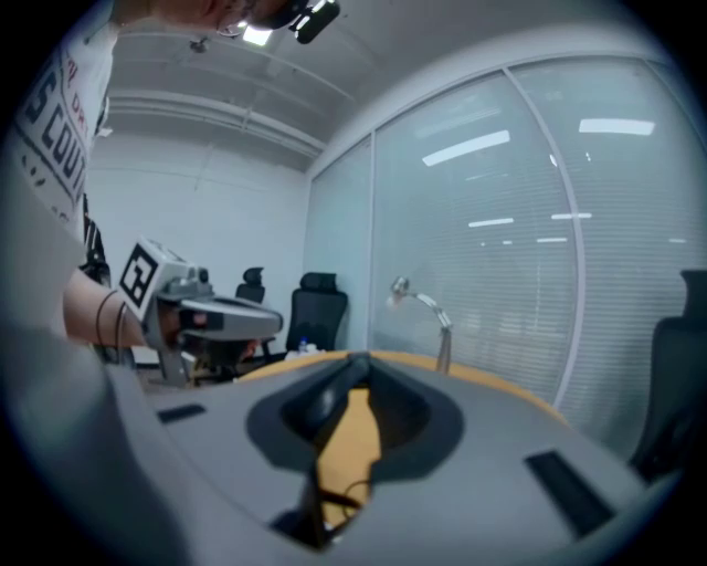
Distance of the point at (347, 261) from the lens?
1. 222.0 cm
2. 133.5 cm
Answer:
2
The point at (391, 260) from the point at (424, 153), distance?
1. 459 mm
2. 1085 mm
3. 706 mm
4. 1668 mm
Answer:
3
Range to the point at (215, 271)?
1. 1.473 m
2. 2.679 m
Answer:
1
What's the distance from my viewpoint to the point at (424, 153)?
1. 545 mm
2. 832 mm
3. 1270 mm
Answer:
2
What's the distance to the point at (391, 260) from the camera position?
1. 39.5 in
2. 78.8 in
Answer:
1
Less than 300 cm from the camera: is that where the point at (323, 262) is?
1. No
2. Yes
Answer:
2
